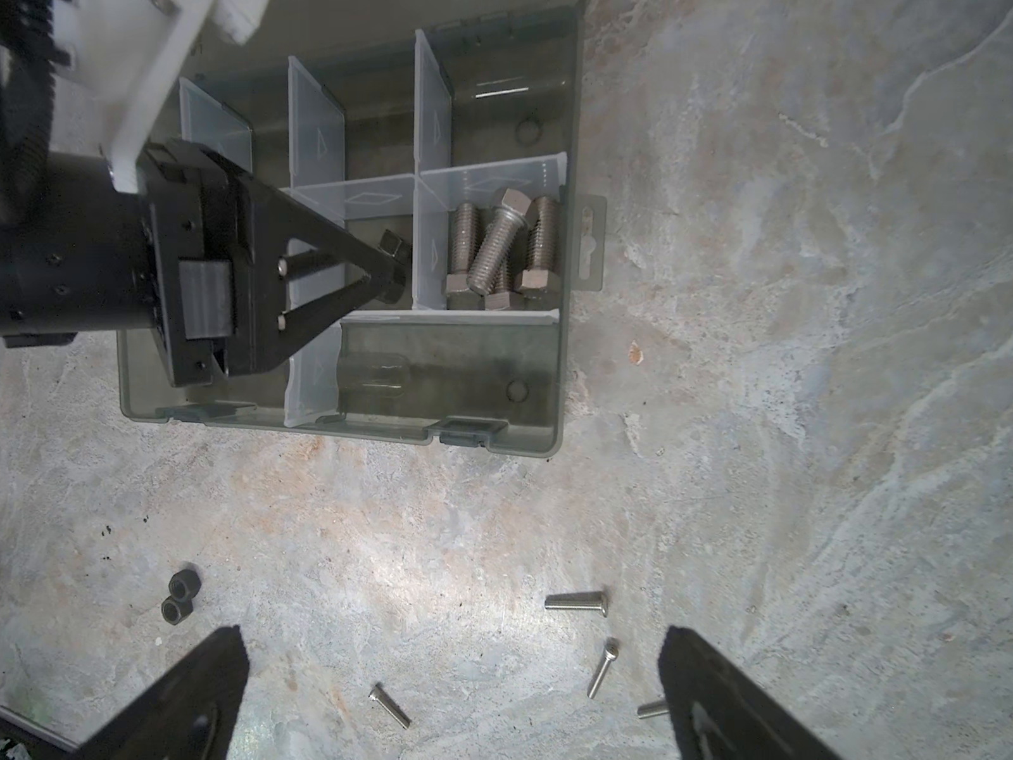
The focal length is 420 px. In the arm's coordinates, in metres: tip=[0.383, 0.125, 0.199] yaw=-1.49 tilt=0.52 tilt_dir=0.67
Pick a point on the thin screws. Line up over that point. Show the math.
Thin screws: at (604, 667)
Going straight down, the gripper lands at: (532, 481)
Error right in the picture: about 0.045 m
Error up in the picture: about -0.104 m
Picture right, in the arm's axes = (cos(yaw), sin(yaw)) = (cos(-1.49), sin(-1.49)) = (0.081, -0.997)
Picture up, in the arm's axes = (-sin(yaw), cos(yaw)) = (0.997, 0.081)
Move = error right * picture right + error up * picture up = 0.045 * (0.081, -0.997) + (-0.104) * (0.997, 0.081) = (-0.100, -0.053) m
Goal = tip + move = (0.383, 0.125) + (-0.100, -0.053) = (0.283, 0.072) m
Distance to move = sqrt((-0.100)^2 + (-0.053)^2) = 0.113 m
Lined up before the move (within 0.02 m)? 0.113 >= 0.02, so no
